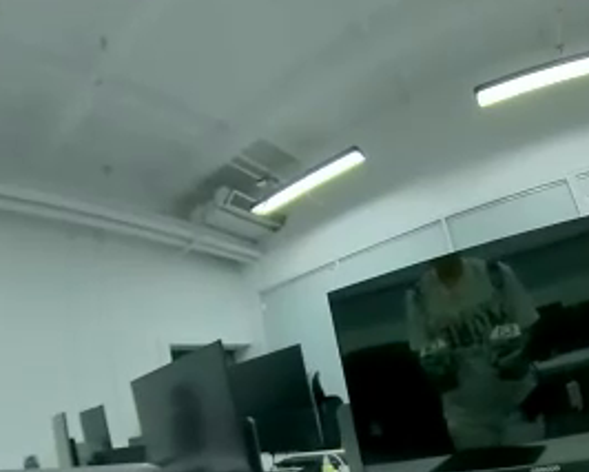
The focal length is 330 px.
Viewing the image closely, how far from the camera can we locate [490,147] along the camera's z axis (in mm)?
2981

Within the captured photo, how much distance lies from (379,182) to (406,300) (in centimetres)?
324.1

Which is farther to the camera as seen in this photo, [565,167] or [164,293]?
[164,293]

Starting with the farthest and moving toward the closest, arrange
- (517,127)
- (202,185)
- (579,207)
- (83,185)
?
(202,185) → (83,185) → (517,127) → (579,207)

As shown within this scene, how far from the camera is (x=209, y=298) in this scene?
12.869 ft

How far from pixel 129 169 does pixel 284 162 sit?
1.613m

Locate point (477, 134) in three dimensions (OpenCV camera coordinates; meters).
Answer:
(1.688, -1.083, 3.086)

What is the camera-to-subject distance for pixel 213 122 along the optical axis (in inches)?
129.60

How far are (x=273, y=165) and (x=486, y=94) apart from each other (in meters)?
2.310

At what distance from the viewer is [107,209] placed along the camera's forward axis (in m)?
2.914

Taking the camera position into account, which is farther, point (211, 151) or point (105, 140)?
point (211, 151)

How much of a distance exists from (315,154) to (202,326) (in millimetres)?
2297

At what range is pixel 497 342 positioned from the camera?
40.8 centimetres

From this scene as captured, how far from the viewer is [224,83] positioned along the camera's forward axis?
294.7 centimetres

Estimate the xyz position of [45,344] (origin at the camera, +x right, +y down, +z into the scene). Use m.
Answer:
(-2.088, 0.717, 2.437)

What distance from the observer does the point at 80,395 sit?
7.937ft

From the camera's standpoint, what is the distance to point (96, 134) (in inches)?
116.28

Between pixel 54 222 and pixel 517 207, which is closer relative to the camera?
pixel 517 207

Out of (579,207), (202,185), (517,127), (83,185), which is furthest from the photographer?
(202,185)

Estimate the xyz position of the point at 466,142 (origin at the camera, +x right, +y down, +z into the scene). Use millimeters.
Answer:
(1599, -990, 3133)

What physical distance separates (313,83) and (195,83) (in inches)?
38.85

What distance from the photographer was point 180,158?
3554mm

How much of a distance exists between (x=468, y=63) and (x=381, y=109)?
3.115 feet
